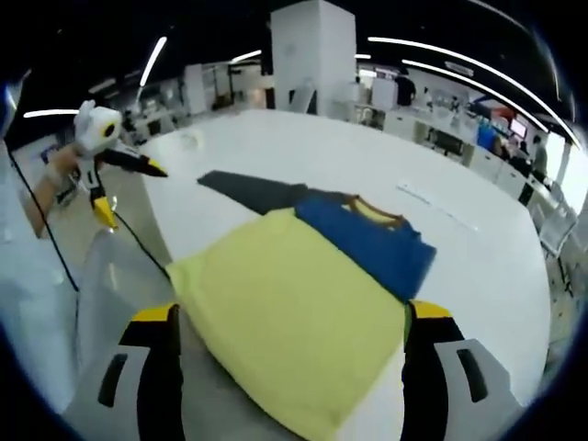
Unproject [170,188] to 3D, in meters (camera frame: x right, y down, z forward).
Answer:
(-0.395, -0.105, 0.547)

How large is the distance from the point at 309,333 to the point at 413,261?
0.733 ft

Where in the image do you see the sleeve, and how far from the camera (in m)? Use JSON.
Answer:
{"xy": [253, 191], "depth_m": 0.500}

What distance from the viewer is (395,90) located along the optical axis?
1.775m

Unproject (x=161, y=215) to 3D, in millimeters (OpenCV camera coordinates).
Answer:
(-347, -15, 440)

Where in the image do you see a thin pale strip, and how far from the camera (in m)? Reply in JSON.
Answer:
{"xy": [441, 207], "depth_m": 0.436}

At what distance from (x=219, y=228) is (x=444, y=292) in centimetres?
46.7

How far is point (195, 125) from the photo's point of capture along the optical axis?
4.533 feet

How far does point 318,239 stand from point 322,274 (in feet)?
0.257

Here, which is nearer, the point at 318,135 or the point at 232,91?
the point at 318,135

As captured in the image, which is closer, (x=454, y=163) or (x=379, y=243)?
(x=379, y=243)

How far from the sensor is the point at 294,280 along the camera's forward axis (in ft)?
0.978

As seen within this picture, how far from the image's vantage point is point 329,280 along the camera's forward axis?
29.5 centimetres

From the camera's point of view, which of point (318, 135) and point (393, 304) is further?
point (318, 135)

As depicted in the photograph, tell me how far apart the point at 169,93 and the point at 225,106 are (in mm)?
1934

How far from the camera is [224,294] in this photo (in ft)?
0.915

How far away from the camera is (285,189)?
498 mm

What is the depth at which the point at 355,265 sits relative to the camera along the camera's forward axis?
314 millimetres

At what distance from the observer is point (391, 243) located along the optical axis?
34.0 centimetres
